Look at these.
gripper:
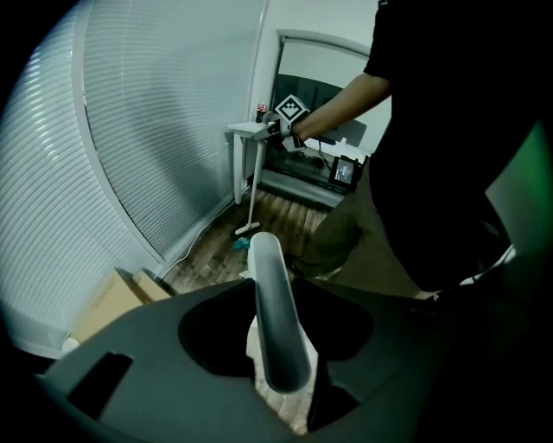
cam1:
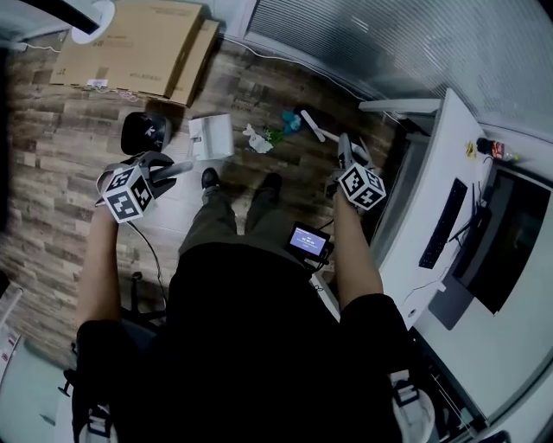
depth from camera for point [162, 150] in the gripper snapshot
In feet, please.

About 1.6 feet.

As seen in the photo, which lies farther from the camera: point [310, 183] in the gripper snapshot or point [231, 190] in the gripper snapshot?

Point [310, 183] in the gripper snapshot.

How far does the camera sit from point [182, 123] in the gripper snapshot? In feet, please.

About 1.7 feet.

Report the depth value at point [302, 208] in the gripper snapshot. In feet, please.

About 4.8 feet.

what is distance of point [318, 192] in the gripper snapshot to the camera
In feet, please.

About 5.5 feet.

